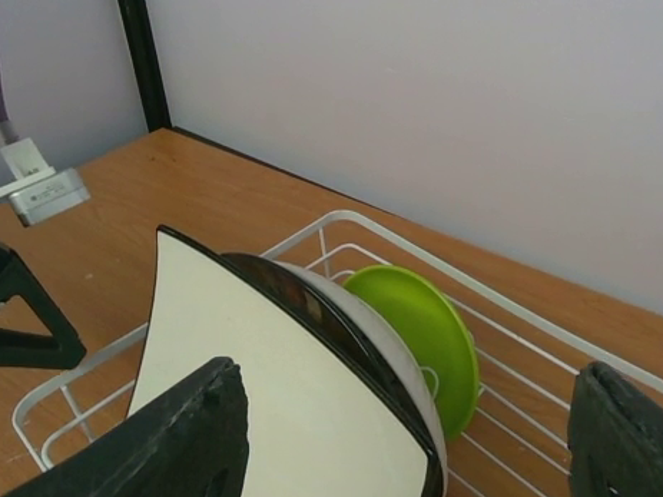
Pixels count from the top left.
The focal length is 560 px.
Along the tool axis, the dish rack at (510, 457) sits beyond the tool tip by 24 cm.
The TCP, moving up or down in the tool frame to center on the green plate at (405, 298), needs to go 20 cm down.
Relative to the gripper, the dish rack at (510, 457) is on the right.
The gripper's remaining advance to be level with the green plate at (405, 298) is 28 cm.
